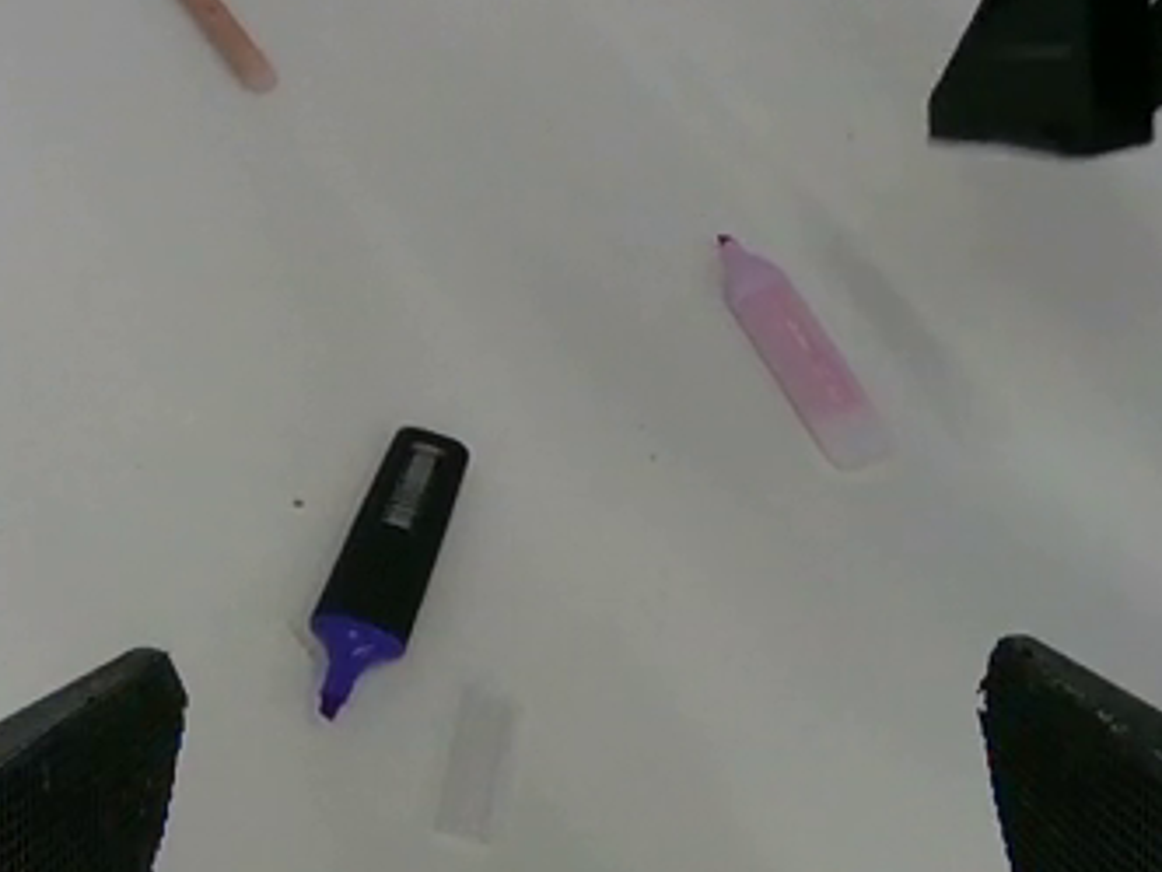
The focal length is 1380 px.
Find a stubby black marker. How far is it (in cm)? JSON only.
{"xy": [376, 586], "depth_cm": 38.0}
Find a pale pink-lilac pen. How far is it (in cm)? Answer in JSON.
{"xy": [764, 302], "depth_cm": 48.9}
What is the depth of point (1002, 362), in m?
0.50
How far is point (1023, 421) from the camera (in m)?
0.48
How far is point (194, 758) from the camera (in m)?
0.36
